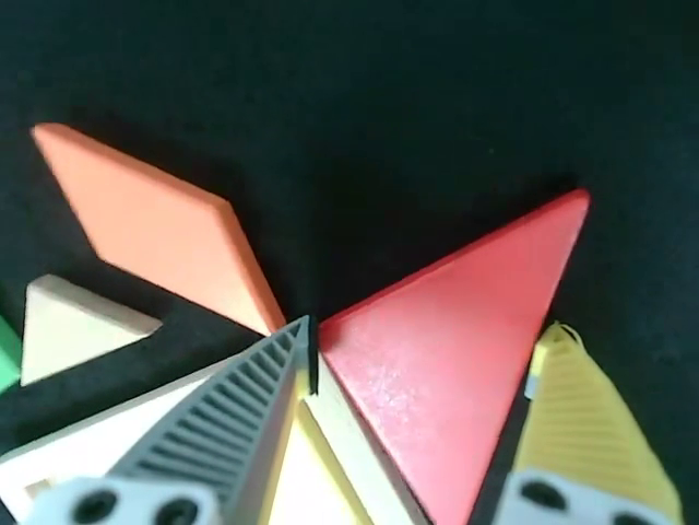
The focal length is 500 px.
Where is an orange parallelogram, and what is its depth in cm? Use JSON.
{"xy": [153, 224], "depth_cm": 11.8}
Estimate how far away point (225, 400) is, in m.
0.094
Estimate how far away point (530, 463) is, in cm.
8.1
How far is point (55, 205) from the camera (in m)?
0.130
